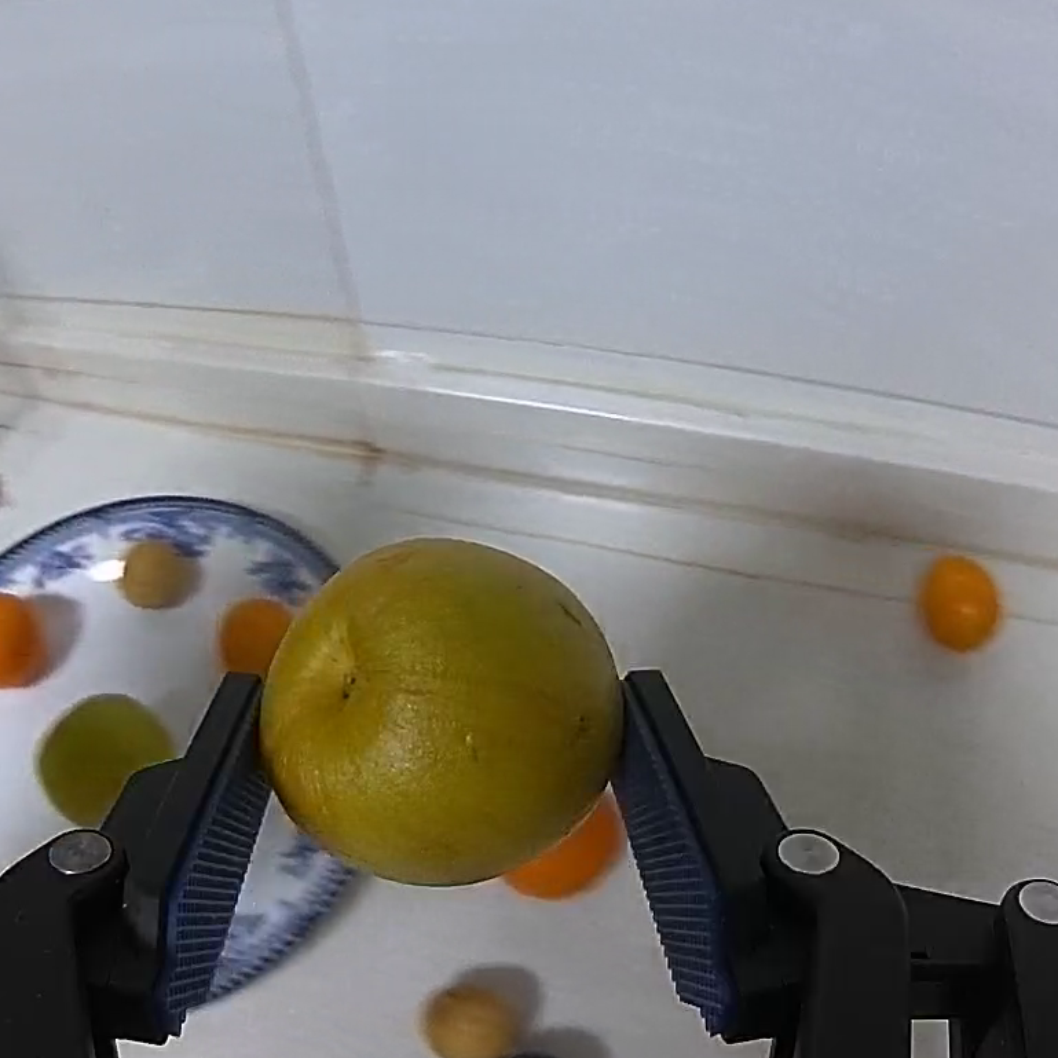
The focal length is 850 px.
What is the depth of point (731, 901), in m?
0.07
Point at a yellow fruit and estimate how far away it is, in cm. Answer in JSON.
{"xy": [440, 705], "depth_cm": 9.5}
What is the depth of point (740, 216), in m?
0.25
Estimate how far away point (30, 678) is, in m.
0.31
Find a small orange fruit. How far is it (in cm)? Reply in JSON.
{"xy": [961, 606], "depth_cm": 26.2}
